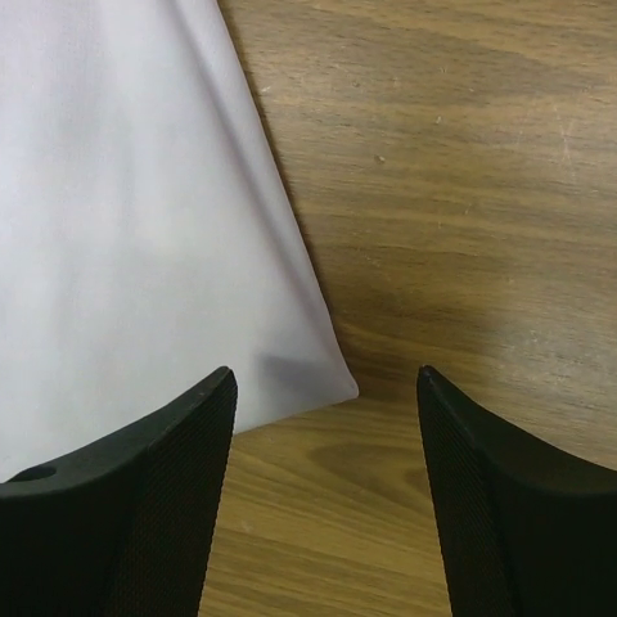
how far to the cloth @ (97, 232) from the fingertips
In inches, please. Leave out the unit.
3.8
